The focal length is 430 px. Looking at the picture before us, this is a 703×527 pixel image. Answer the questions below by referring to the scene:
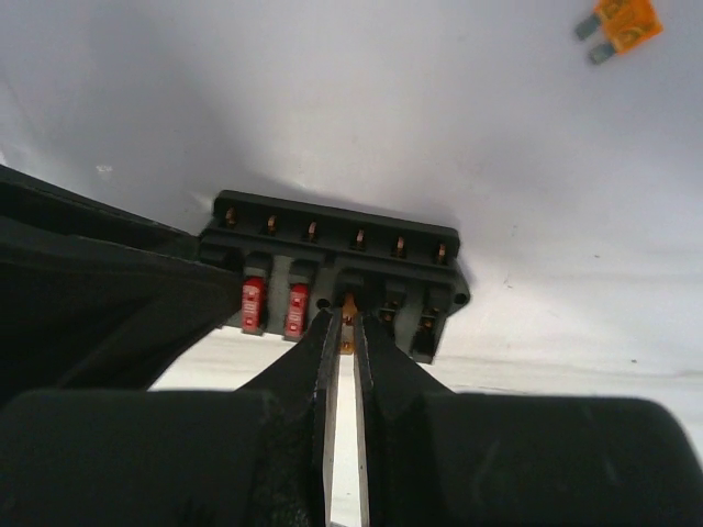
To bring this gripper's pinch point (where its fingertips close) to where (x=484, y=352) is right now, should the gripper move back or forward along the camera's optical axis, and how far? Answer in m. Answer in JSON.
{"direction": "forward", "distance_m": 0.048}

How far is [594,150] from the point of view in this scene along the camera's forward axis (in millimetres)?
149

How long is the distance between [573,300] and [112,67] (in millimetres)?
197

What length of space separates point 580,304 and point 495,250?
0.150 ft

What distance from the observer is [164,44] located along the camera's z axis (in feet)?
0.469

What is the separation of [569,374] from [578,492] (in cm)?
19.3

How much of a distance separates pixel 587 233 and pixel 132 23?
17.7cm

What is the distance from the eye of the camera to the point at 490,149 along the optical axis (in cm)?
15.2

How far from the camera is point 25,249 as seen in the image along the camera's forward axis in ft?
0.274

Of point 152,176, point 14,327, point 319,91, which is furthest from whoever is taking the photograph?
point 152,176

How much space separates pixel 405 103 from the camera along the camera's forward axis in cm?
14.7

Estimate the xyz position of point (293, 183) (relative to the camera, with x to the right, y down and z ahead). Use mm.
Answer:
(-23, -31, 164)

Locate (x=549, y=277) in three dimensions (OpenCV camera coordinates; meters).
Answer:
(0.079, 0.004, 0.175)

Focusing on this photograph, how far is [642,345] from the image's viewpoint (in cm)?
18.8

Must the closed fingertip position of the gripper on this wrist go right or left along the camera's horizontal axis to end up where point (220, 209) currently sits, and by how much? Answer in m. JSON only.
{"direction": "left", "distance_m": 0.045}

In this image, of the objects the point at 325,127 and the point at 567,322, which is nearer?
the point at 325,127

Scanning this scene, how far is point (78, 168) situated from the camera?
0.550 ft

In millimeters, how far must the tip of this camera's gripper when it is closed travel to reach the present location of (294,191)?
53

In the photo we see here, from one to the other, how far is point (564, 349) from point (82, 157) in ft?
0.709

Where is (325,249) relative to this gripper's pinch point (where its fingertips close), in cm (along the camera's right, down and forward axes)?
(-0.5, -2.4, 1.0)

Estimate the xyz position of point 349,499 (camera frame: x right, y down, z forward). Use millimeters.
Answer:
(-3, 143, 263)

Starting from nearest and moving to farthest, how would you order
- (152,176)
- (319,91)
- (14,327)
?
(14,327), (319,91), (152,176)

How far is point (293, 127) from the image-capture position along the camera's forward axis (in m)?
0.154

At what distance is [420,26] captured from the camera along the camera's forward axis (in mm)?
135

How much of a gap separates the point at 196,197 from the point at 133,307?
0.221 feet

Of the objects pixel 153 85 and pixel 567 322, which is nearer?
pixel 153 85

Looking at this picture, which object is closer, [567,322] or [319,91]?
[319,91]
